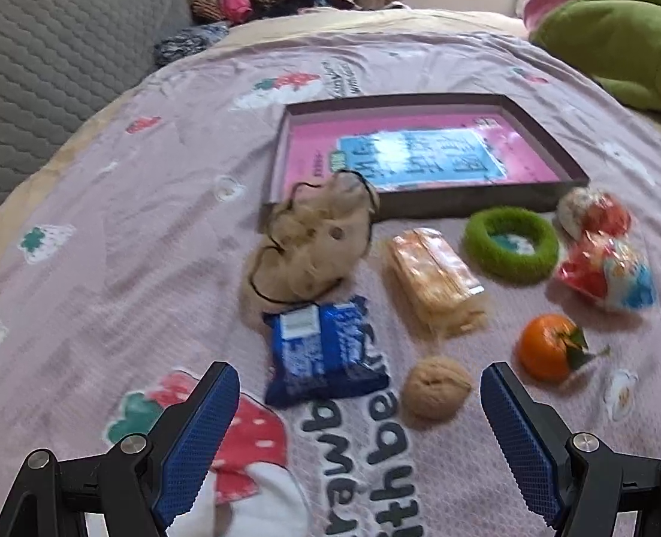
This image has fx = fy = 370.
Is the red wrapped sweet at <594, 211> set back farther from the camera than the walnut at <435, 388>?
Yes
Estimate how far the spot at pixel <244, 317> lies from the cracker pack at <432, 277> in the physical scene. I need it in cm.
Approximately 12.5cm
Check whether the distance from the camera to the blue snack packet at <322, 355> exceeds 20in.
No
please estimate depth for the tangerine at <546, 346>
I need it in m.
Approximately 0.169m
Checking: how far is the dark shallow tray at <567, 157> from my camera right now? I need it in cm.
Approximately 31.1cm
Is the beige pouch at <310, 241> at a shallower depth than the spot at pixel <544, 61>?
Yes
